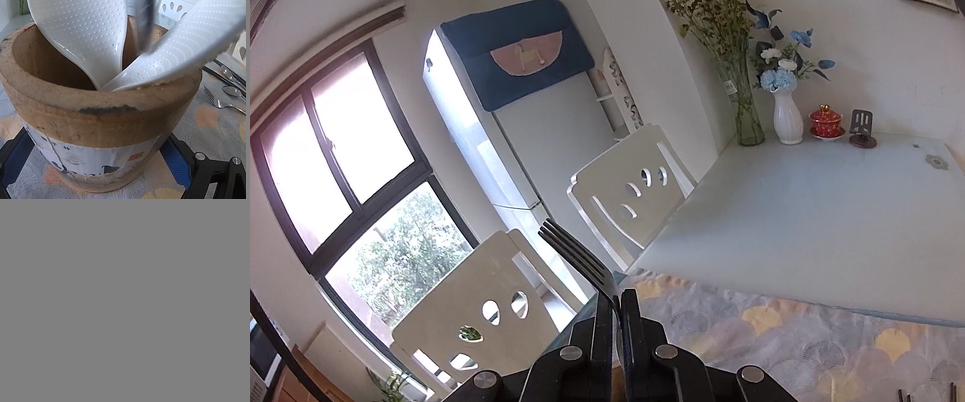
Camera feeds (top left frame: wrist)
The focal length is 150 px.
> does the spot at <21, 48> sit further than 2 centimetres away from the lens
yes
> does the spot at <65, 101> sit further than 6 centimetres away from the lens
no
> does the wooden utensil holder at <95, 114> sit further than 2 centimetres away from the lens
yes
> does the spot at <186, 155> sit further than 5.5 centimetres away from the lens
yes
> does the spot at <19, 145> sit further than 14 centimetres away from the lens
no
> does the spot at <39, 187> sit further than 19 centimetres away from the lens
no
